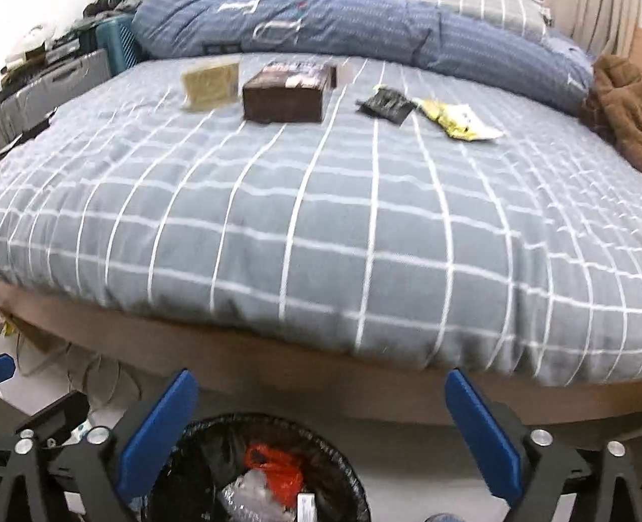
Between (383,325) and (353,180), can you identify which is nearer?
(383,325)

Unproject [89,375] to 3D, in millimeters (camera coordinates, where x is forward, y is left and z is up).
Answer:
(607, 617, -286)

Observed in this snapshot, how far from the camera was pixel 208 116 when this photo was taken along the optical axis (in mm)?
331

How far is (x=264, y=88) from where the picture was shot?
298mm

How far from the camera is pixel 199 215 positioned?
0.663ft

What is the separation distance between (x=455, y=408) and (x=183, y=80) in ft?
1.408

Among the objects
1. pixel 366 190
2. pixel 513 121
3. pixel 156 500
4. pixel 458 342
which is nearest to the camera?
pixel 458 342

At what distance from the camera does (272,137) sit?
29.3 cm

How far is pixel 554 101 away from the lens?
707 mm

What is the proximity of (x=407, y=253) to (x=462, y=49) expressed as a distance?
851 mm

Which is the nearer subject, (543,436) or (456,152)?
(543,436)

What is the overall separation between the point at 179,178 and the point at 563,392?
439mm

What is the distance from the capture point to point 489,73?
69.2 cm

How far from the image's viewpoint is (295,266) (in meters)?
0.186

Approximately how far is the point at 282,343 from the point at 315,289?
3.21 inches

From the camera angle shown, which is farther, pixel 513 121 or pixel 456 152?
pixel 513 121

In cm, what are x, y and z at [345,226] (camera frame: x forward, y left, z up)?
(19.2, -1.5, 2.1)

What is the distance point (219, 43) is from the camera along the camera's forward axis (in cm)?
80.6

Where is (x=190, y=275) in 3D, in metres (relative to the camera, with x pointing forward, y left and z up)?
(0.189, 0.085, -0.009)

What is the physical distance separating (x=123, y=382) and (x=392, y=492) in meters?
0.662

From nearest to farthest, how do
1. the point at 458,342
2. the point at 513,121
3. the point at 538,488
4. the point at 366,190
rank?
the point at 538,488
the point at 458,342
the point at 366,190
the point at 513,121

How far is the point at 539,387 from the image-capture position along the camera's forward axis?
0.781 ft

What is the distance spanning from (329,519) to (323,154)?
467 millimetres
